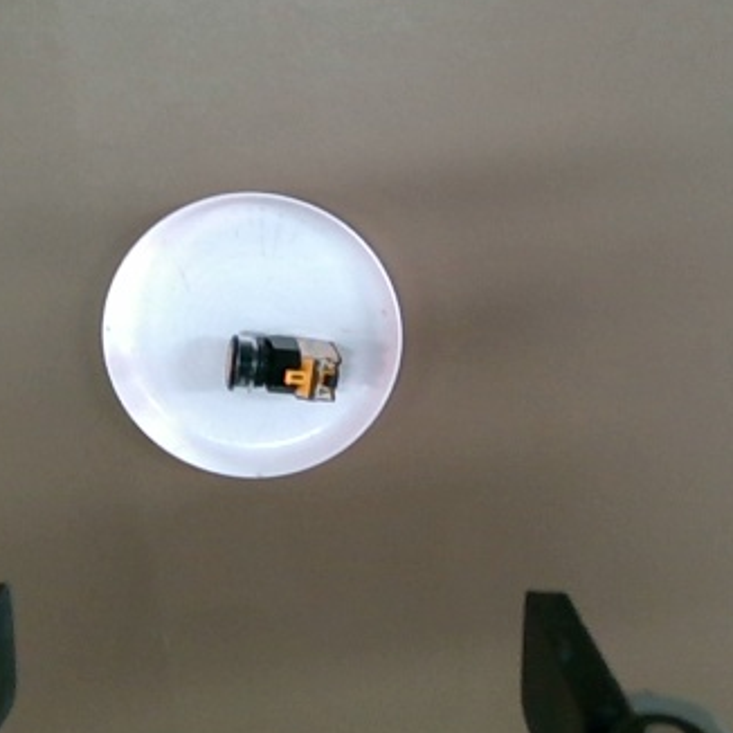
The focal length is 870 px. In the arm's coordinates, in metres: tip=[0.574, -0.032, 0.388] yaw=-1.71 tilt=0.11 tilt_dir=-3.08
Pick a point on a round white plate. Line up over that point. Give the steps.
Round white plate: at (266, 264)
Where the gripper would land: (296, 253)
Offset right in the image ≈ -0.019 m
Offset up in the image ≈ -0.007 m
Image right, in the arm's axes = (cos(yaw), sin(yaw)) = (cos(-1.71), sin(-1.71)) = (-0.139, -0.990)
Image up, in the arm's axes = (-sin(yaw), cos(yaw)) = (0.990, -0.139)
Move = offset right × image right + offset up × image up = -0.019 × (-0.139, -0.990) + (-0.007) × (0.990, -0.139) = (-0.004, 0.020) m
Goal = tip + move = (0.574, -0.032) + (-0.004, 0.020) = (0.570, -0.012) m
Length of the move = √((-0.004)² + 0.020²) = 0.02040 m
Lined up before moving (within 0.02 m)? 0.02040 ≥ 0.02, so no
